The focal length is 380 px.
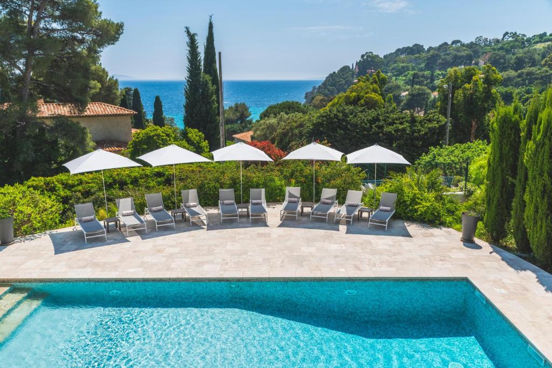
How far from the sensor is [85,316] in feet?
23.7

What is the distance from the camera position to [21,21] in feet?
63.9

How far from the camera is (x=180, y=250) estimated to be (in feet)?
31.8

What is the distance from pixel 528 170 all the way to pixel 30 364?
10.3 meters

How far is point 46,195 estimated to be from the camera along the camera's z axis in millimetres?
12258

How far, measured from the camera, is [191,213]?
11.8 m

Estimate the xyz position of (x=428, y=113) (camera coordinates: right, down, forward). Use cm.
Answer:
(1212, -560, 3028)

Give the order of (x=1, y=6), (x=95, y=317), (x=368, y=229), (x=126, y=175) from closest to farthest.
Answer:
(x=95, y=317) < (x=368, y=229) < (x=126, y=175) < (x=1, y=6)

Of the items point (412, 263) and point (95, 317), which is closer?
point (95, 317)

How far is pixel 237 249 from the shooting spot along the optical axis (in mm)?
9750

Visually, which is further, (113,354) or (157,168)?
(157,168)

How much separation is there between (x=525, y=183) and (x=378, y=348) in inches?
215

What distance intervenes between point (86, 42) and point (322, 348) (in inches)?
850

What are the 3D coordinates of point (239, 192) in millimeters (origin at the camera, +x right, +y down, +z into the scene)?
(-1338, 312, 13836)

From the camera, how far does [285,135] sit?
32438mm

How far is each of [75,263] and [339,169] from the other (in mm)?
9190

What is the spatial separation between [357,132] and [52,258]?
2414cm

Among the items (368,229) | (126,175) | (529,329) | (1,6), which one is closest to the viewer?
(529,329)

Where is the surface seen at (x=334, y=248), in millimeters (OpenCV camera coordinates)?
(1500, 1645, 9797)

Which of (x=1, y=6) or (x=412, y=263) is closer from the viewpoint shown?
(x=412, y=263)

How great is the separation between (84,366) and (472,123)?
118 feet

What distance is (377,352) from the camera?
6.25 metres

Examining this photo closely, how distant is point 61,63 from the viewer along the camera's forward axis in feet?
69.2
